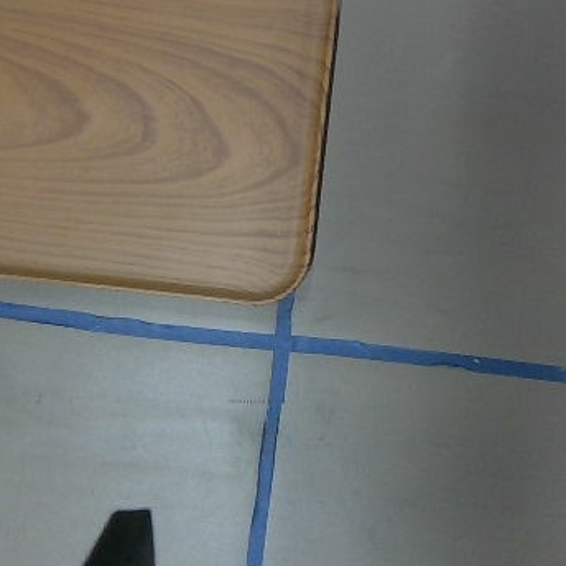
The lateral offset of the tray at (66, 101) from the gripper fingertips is 17 cm left.
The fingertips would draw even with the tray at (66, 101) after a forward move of 33 cm.
